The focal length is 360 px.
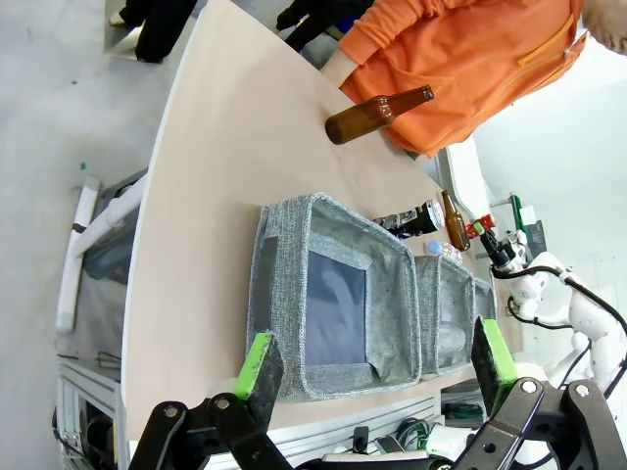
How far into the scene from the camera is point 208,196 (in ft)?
1.28

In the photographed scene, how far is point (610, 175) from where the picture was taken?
2.18 metres

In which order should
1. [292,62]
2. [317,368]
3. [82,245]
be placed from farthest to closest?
[82,245] → [292,62] → [317,368]

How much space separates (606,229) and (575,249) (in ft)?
1.10

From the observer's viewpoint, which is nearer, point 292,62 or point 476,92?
point 292,62

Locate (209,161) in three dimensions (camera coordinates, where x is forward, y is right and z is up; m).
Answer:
(0.400, -0.123, 0.093)

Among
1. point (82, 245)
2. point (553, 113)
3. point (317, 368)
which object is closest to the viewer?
point (317, 368)

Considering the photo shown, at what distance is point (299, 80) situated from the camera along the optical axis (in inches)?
22.90

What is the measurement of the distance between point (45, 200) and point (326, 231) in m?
0.97

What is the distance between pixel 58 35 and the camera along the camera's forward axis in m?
0.95

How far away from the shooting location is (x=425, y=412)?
1007mm

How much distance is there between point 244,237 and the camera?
1.379 feet

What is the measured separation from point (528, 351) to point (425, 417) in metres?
2.05

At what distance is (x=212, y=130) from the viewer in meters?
0.41

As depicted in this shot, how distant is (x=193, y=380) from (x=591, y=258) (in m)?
3.06

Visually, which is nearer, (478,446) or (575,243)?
(478,446)

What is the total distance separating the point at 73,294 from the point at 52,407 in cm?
36.5

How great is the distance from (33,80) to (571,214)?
3.52m

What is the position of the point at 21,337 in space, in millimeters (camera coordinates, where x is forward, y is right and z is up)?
(757, -855, -284)

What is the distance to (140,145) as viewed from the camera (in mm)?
1212

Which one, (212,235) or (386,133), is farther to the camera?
(386,133)

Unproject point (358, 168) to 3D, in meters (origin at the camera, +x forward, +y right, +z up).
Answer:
(0.678, 0.087, 0.139)

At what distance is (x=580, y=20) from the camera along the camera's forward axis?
0.53m
